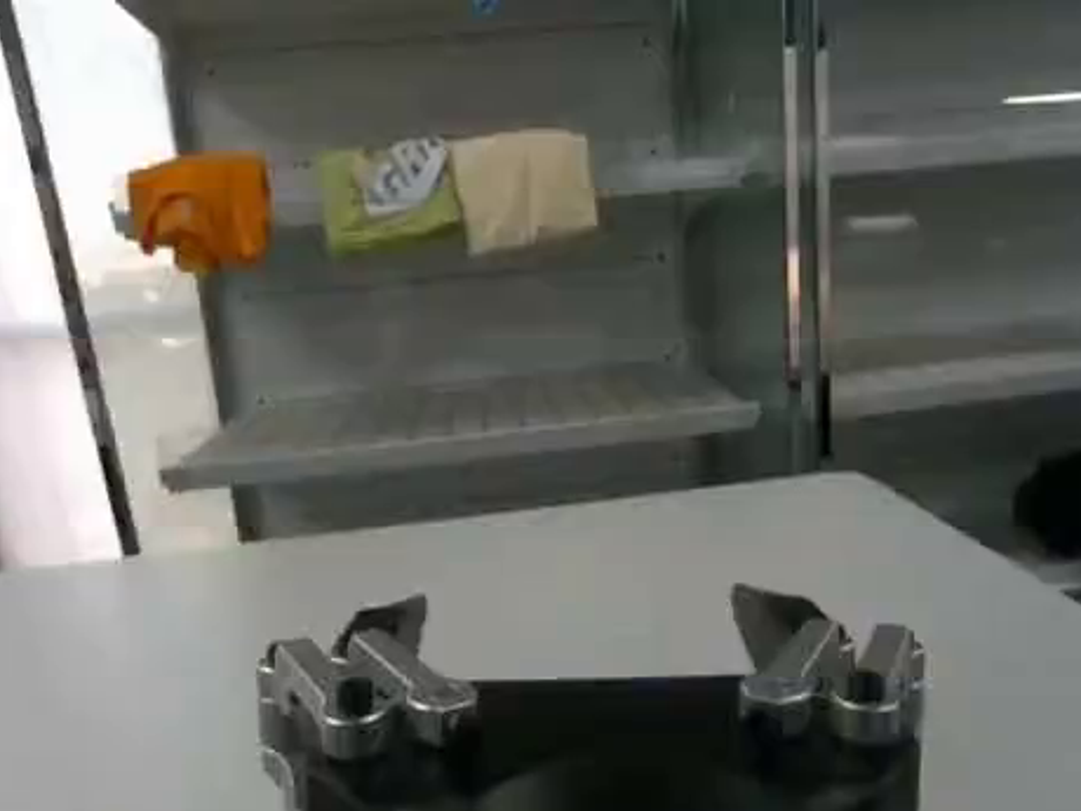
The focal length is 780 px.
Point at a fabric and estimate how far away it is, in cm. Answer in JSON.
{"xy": [386, 186], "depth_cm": 108.1}
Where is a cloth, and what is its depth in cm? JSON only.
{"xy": [198, 196], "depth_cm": 105.1}
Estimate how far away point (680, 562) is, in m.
0.528
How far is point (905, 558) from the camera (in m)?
0.500
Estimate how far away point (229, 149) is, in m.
1.422
